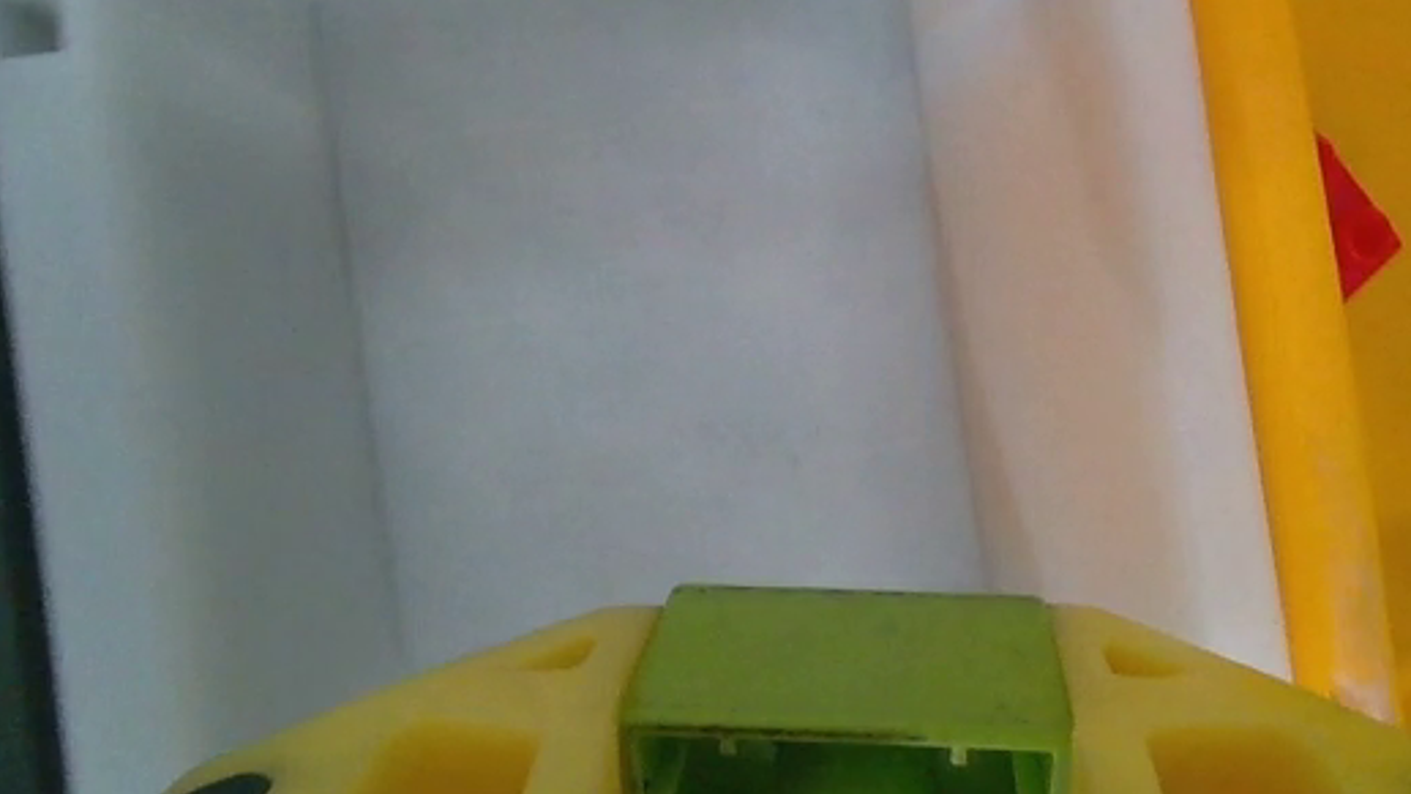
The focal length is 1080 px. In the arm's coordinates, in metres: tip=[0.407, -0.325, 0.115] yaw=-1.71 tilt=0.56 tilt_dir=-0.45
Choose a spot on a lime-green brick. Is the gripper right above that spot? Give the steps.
Lime-green brick: at (850, 708)
Going straight down, the gripper lands at: (844, 674)
Error right in the picture ≈ -0.004 m
Error up in the picture ≈ 0.005 m (measured in the arm's xy plane; from this camera angle, the point appears below the landing spot)
Picture right, in the arm's axes = (cos(yaw), sin(yaw)) = (cos(-1.71), sin(-1.71)) = (-0.139, -0.990)
Picture up, in the arm's axes = (-sin(yaw), cos(yaw)) = (0.990, -0.139)
Move = error right · picture right + error up · picture up = -0.004 · (-0.139, -0.990) + 0.005 · (0.990, -0.139) = (0.006, 0.003) m
Goal = tip + move = (0.407, -0.325) + (0.006, 0.003) = (0.413, -0.322) m
Length of the move = √(0.006² + 0.003²) = 0.007 m
Lined up (within 0.02 m)? 0.007 < 0.02, so yes
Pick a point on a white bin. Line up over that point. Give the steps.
White bin: at (203, 298)
Going straight down, the gripper lands at: (844, 674)
Error right in the picture ≈ -0.064 m
Error up in the picture ≈ 0.034 m
Picture right, in the arm's axes = (cos(yaw), sin(yaw)) = (cos(-1.71), sin(-1.71)) = (-0.139, -0.990)
Picture up, in the arm's axes = (-sin(yaw), cos(yaw)) = (0.990, -0.139)
Move = error right · picture right + error up · picture up = -0.064 · (-0.139, -0.990) + 0.034 · (0.990, -0.139) = (0.043, 0.059) m
Goal = tip + move = (0.407, -0.325) + (0.043, 0.059) = (0.450, -0.266) m
Length of the move = √(0.043² + 0.059²) = 0.073 m
Lined up before the move (within 0.02 m)? 0.073 ≥ 0.02, so no
